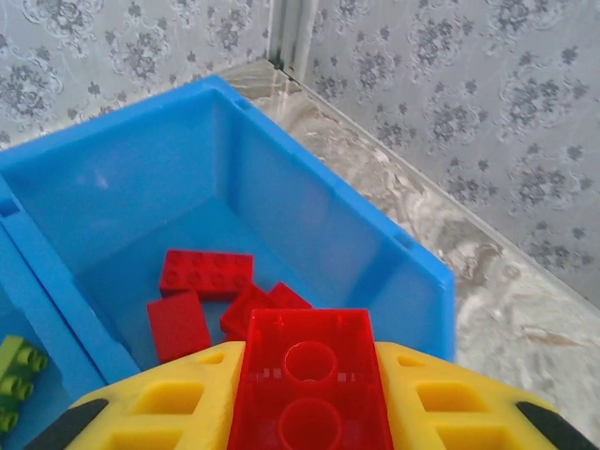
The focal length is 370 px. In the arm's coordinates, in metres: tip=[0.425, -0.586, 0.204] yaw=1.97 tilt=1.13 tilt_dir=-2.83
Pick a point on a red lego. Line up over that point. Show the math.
Red lego: at (311, 393)
Going straight down, the gripper lands at: (309, 364)
Gap right in the image ≈ -0.002 m
Gap up in the image ≈ -0.010 m
Image right, in the arm's axes = (cos(yaw), sin(yaw)) = (cos(1.97), sin(1.97)) = (-0.389, 0.921)
Image up, in the arm's axes = (-sin(yaw), cos(yaw)) = (-0.921, -0.389)
Move = gap right * image right + gap up * image up = -0.002 * (-0.389, 0.921) + (-0.010) * (-0.921, -0.389) = (0.010, 0.002) m
New position = tip + move = (0.425, -0.586) + (0.010, 0.002) = (0.435, -0.584) m
Distance to move = sqrt(0.010^2 + 0.002^2) = 0.010 m
Lined up before the move (within 0.02 m)? 0.010 < 0.02, so yes
